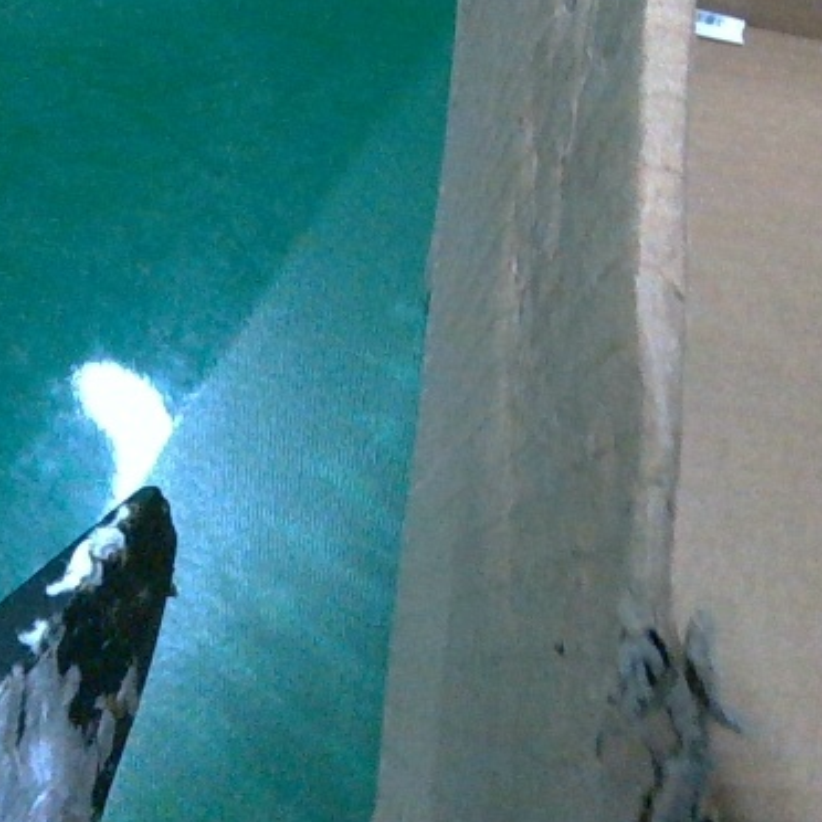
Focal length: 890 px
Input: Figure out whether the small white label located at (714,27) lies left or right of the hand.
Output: Right, as far as I can tell.
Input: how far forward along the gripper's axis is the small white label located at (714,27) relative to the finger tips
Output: Roughly 28.3 cm ahead of the tips.
